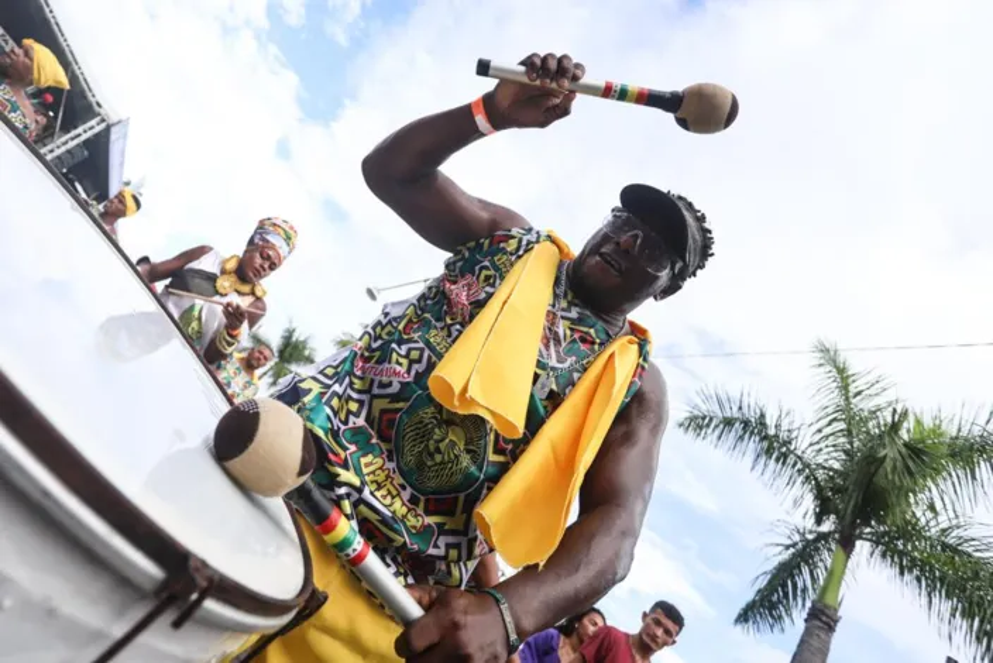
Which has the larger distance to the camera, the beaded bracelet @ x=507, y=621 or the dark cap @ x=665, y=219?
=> That's the dark cap.
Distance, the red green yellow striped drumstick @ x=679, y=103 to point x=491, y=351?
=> Best guess: 0.46 m.
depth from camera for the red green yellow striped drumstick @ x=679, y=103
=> It's about 1.36 m away.
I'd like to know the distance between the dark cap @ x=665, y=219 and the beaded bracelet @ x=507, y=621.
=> About 0.70 m.
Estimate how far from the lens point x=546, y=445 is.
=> 1.31 m.
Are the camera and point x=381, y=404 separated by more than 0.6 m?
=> Yes.
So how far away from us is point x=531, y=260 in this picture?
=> Around 1.45 m.
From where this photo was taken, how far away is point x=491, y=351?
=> Roughly 1.29 m.
